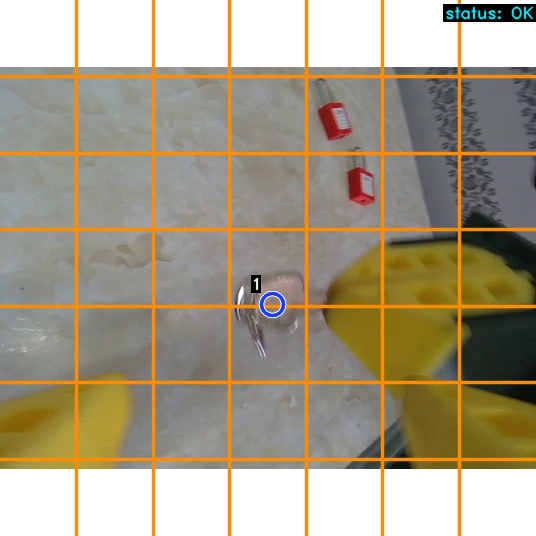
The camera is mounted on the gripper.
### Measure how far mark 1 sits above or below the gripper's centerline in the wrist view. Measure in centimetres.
Up: 1.4 centimeters.

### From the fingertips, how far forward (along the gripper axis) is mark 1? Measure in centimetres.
2.4 centimeters.

